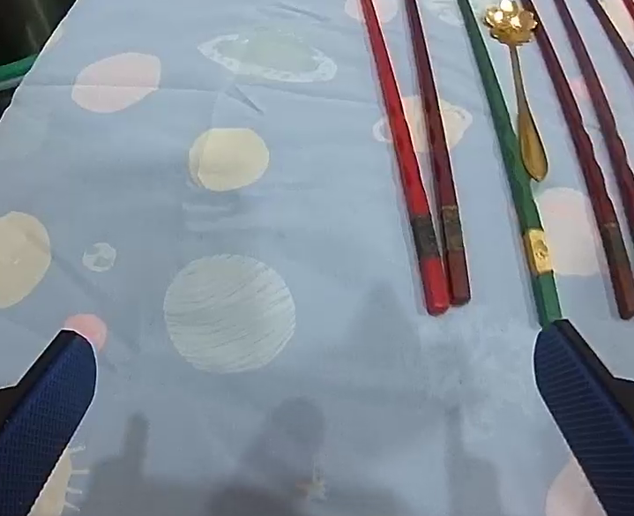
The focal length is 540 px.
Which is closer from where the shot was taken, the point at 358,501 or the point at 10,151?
the point at 358,501

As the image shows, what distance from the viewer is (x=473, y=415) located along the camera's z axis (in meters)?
0.178

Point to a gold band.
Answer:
(540,250)

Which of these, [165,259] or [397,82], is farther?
[397,82]

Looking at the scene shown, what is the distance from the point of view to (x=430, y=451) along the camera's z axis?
0.173 m

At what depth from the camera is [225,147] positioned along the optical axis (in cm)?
23.3

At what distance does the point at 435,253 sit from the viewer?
0.669ft

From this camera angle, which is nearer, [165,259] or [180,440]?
[180,440]

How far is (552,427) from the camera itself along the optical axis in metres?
0.173

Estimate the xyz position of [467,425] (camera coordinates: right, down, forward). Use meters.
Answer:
(0.051, 0.059, 0.176)

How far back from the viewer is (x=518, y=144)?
22.6cm

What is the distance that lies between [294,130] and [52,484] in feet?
0.584

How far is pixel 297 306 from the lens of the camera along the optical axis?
0.199 m

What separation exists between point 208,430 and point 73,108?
17.4 cm

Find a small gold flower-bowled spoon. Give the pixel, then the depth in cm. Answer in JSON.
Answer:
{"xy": [517, 78], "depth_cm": 24.7}

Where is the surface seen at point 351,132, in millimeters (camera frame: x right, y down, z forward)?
(15, -55, 235)

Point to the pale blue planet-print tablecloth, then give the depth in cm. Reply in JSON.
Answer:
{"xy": [132, 234], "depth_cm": 21.5}

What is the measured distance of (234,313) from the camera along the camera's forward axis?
0.652 ft

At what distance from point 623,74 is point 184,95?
0.764ft

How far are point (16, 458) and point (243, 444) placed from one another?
10.6 cm
